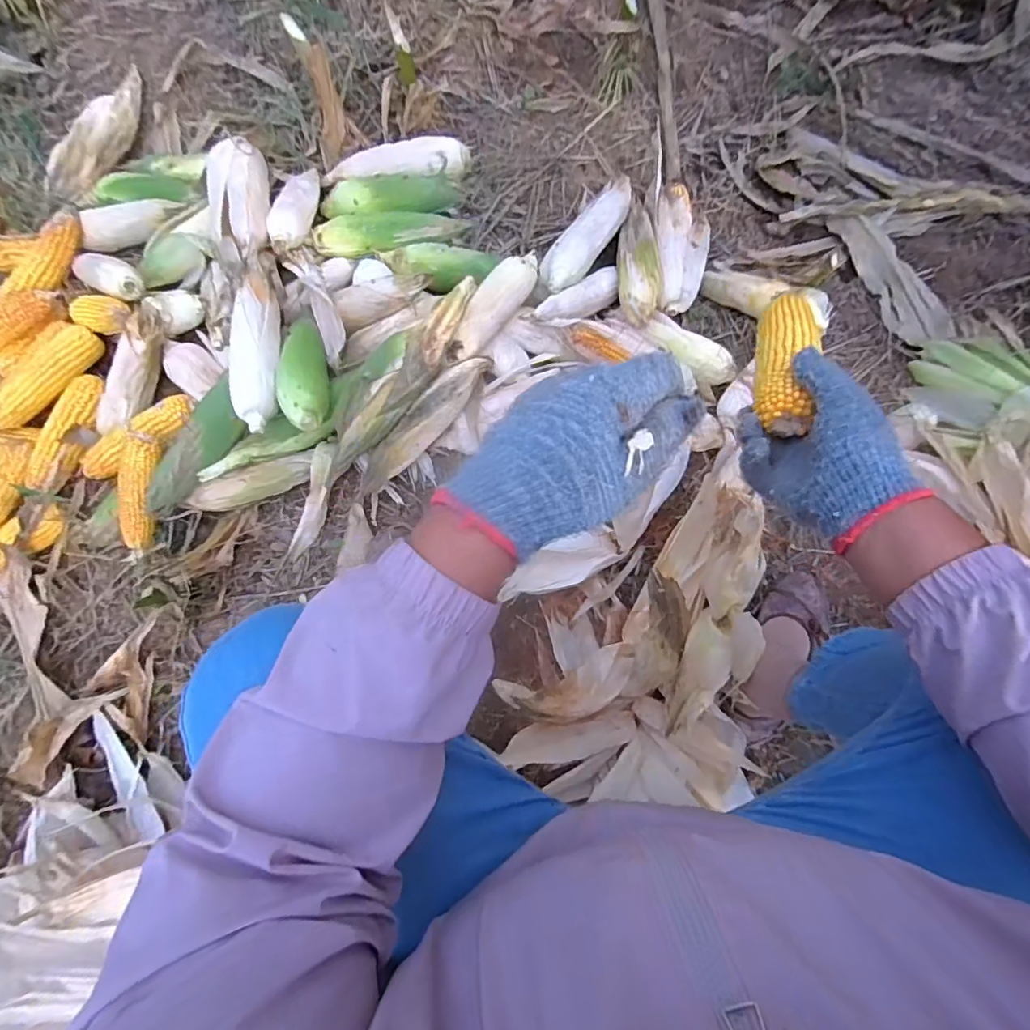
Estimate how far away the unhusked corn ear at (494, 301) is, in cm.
78.7
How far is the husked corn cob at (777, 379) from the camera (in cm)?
44.6
